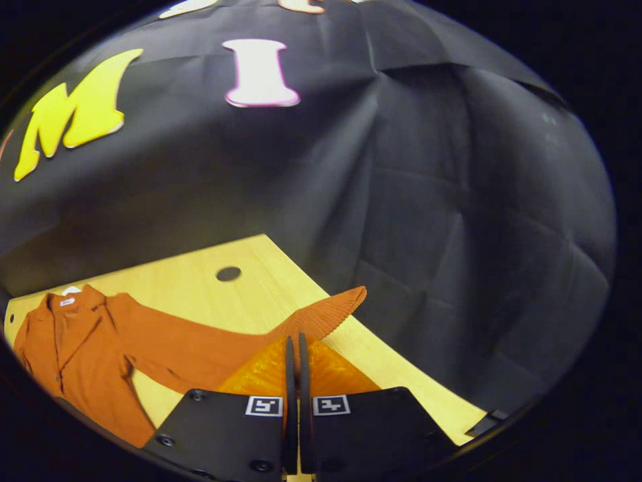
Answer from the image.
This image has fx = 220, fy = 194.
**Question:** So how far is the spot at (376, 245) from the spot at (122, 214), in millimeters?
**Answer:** 780 mm.

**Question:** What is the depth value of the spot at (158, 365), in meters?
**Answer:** 0.175 m.

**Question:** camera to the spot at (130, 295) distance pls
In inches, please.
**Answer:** 11.3 in.

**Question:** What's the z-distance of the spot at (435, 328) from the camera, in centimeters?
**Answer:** 62.6 cm.

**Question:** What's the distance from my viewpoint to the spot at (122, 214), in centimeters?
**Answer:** 31.5 cm.

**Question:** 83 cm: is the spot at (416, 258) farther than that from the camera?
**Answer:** No.

